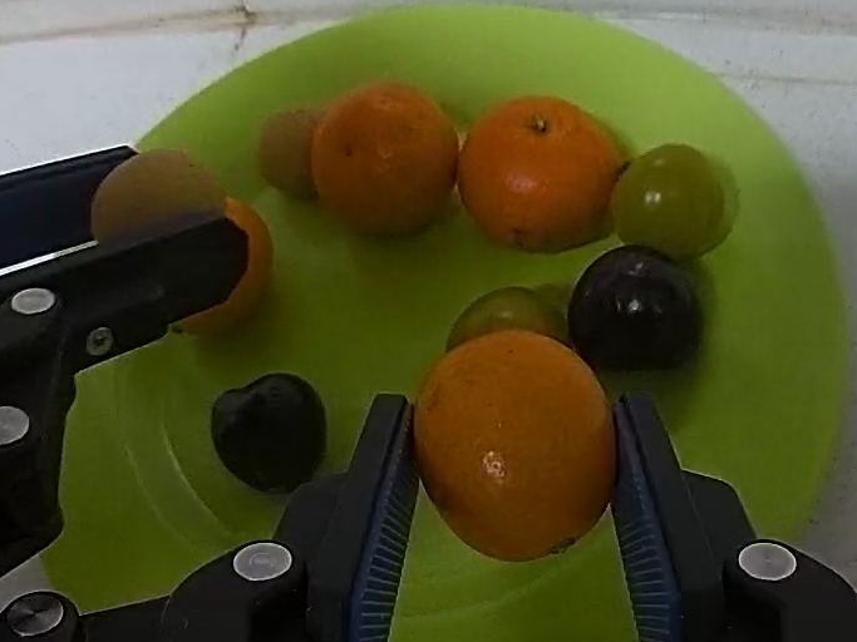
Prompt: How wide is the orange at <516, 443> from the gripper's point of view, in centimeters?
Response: 2.9 centimeters

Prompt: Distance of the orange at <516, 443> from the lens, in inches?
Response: 4.0 inches

